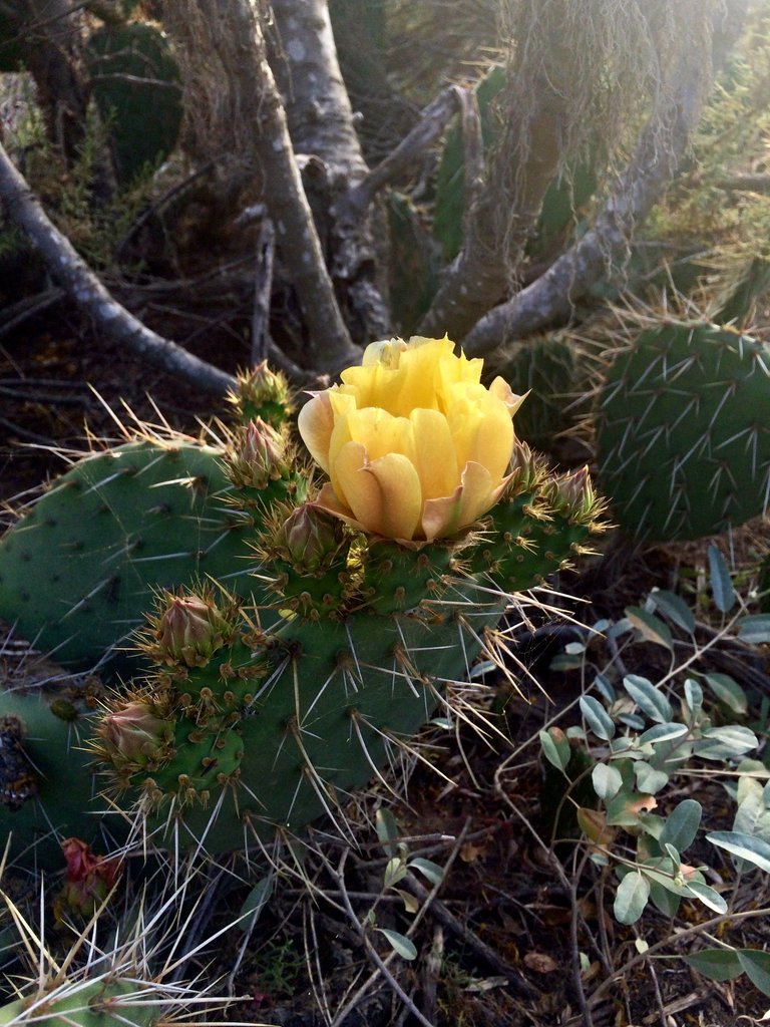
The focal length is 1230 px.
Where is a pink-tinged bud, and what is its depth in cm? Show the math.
Location: (85, 879)
Edges: (78, 912), (89, 845)
Size in pixels = √((89 - 78)² + (912 - 845)²) = 68 px
True size ≈ 2.6 cm
Distance from the camera = focal length × true size / size in pixels = 1230 × 2.6 / 68 = 47.0 cm
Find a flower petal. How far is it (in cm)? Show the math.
Location: (380, 490)
Edges: (343, 445), (414, 533)
Size in pixels = √((414 - 343)² + (533 - 445)²) = 113 px
True size ≈ 3.6 cm
Distance from the camera = focal length × true size / size in pixels = 1230 × 3.6 / 113 = 39.2 cm
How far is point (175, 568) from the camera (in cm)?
55.2
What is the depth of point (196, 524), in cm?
55.0
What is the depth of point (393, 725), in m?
0.484
